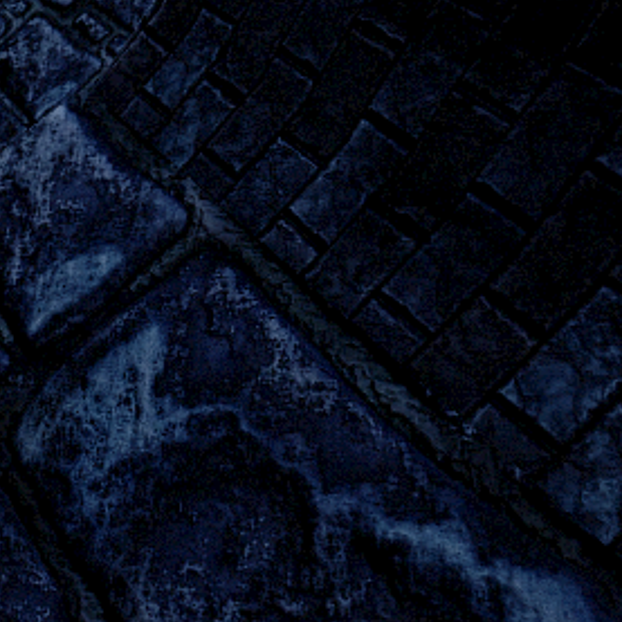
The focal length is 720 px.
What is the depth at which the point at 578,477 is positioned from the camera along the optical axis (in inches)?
62.6

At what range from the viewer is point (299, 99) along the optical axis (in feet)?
6.44

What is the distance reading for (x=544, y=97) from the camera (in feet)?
5.43

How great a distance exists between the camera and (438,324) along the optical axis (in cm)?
173

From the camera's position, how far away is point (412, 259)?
1.78m

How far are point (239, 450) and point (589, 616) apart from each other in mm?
756

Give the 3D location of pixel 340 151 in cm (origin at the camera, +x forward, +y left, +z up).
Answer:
(190, -7, 43)

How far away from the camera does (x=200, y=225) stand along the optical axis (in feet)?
6.48

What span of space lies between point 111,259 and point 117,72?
2.17 feet

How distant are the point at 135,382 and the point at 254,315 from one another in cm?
37

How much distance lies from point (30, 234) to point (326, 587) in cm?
130

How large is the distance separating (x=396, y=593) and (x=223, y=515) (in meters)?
0.41

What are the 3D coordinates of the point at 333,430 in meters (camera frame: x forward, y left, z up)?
(1.73, -0.04, -0.26)

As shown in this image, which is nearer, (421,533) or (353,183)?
(421,533)

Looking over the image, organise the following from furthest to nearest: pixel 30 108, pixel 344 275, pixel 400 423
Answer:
pixel 30 108 → pixel 344 275 → pixel 400 423

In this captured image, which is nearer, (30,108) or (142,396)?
(142,396)

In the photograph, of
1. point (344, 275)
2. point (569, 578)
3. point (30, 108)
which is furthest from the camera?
point (30, 108)

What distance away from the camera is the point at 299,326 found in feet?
5.98

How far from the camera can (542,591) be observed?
1.55m

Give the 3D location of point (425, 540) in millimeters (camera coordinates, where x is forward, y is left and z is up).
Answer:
(1621, -218, -465)

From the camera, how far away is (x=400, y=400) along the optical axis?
1715mm

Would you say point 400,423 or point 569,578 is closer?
point 569,578

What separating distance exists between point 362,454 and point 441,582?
289mm
